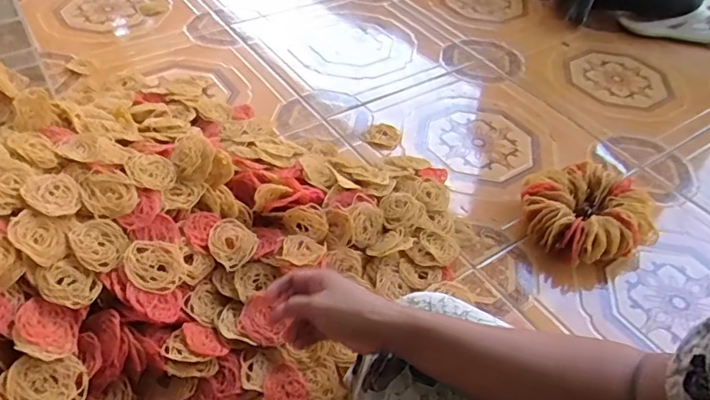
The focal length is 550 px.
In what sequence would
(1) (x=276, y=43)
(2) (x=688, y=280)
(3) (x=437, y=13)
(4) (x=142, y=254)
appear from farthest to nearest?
(3) (x=437, y=13), (1) (x=276, y=43), (2) (x=688, y=280), (4) (x=142, y=254)

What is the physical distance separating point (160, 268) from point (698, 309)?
70.1 cm

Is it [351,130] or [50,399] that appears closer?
[50,399]

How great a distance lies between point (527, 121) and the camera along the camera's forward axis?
1022 millimetres

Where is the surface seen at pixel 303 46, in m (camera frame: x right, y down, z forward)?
(-0.111, -0.331, 1.192)

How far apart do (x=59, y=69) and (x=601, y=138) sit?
1.051 metres

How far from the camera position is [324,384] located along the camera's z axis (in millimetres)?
637

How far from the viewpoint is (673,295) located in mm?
764

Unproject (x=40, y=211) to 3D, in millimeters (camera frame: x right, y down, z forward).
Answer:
(-334, 12, 585)

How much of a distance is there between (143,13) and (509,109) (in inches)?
33.58

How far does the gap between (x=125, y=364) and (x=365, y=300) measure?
274 mm

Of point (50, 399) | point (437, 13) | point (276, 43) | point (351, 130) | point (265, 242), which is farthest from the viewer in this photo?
point (437, 13)

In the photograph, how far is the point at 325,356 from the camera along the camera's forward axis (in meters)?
0.656

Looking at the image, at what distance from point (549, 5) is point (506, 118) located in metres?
0.471

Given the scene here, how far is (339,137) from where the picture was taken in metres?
0.972

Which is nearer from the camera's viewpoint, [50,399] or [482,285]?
[50,399]

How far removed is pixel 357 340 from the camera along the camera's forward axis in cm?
51.8

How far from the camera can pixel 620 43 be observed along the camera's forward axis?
1.234 meters

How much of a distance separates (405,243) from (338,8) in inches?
31.03

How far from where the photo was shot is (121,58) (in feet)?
3.633

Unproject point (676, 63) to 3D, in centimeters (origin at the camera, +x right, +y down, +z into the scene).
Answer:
(68.1, -28.9, 116.9)

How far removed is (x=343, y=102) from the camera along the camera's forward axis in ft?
3.472

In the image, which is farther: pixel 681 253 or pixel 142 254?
pixel 681 253
